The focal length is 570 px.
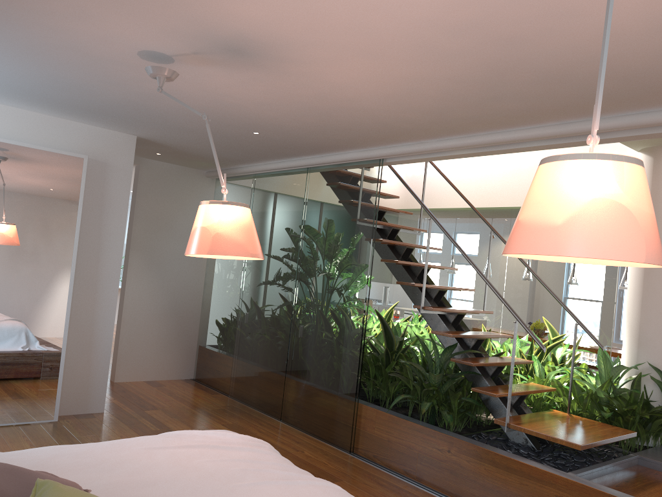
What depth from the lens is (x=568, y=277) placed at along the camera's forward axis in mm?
5779

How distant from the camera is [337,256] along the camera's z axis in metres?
4.73

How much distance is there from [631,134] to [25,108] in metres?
4.11

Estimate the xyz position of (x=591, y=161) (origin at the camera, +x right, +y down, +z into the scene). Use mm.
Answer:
(571, -190, 1256)

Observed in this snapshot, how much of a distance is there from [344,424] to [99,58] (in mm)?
3078

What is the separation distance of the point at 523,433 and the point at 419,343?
6.67 ft

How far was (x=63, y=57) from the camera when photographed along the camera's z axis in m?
3.01

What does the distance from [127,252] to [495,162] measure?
4.11 m

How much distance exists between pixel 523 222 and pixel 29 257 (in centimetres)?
402

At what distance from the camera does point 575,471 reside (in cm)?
333

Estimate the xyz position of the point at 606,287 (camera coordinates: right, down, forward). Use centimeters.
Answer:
(263, 37, 548)

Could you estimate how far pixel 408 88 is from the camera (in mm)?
2924

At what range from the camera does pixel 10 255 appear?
421 cm

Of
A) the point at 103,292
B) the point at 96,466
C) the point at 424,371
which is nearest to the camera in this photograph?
the point at 96,466

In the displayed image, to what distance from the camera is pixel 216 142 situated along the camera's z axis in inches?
190

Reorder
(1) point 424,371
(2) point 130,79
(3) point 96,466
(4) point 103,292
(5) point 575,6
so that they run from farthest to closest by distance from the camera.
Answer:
(4) point 103,292 > (1) point 424,371 > (2) point 130,79 > (3) point 96,466 > (5) point 575,6

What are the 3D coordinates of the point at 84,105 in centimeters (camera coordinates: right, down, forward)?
(-172, -100, 400)

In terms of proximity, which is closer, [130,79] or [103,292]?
[130,79]

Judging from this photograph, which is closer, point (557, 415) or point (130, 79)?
point (130, 79)

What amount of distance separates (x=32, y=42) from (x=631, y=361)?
444 centimetres

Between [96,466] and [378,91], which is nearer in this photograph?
[96,466]

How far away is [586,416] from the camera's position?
13.7ft

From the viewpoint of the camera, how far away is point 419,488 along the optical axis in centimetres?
382
